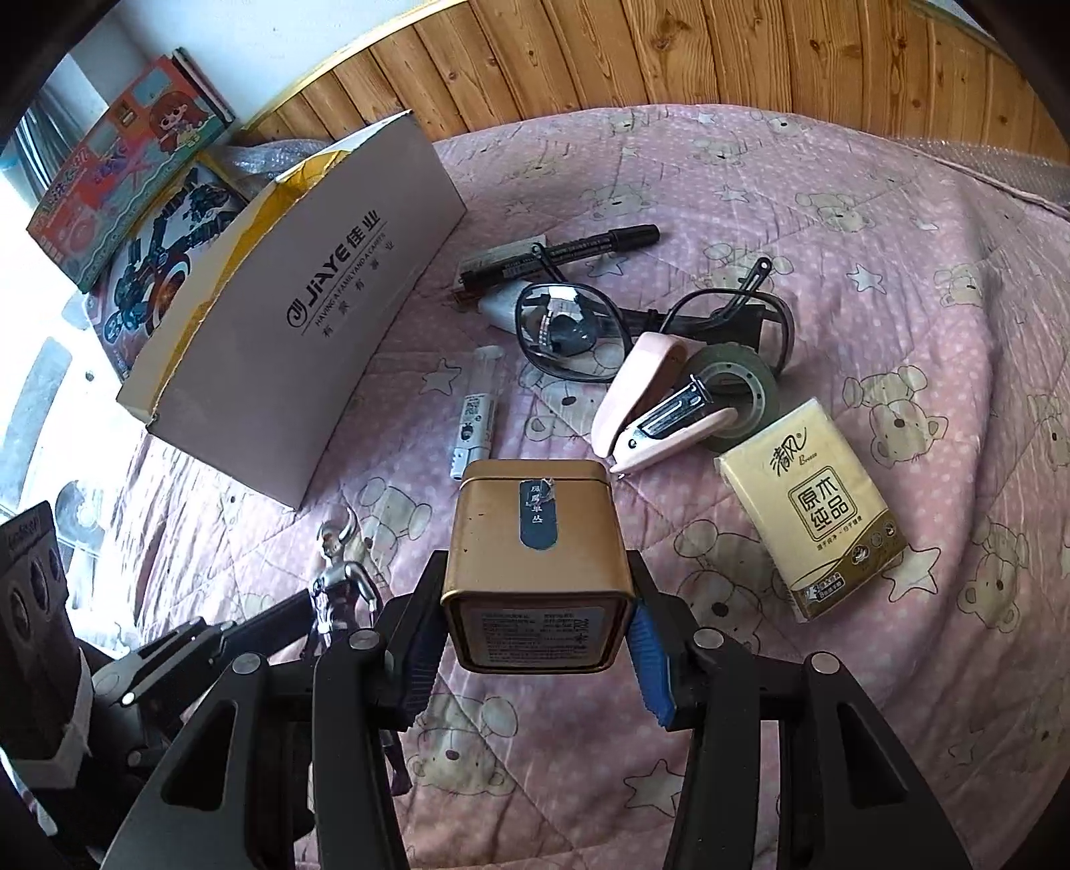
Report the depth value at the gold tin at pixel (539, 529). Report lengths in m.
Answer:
~0.104m.
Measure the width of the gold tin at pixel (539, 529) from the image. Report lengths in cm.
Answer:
~4.3cm.
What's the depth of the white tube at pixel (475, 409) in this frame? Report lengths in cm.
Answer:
~21.4cm.
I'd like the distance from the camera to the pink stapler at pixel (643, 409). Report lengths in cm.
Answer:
~16.3cm.
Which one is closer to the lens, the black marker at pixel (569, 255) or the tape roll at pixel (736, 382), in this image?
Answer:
The tape roll.
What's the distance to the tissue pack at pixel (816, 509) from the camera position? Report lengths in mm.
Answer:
~126mm.
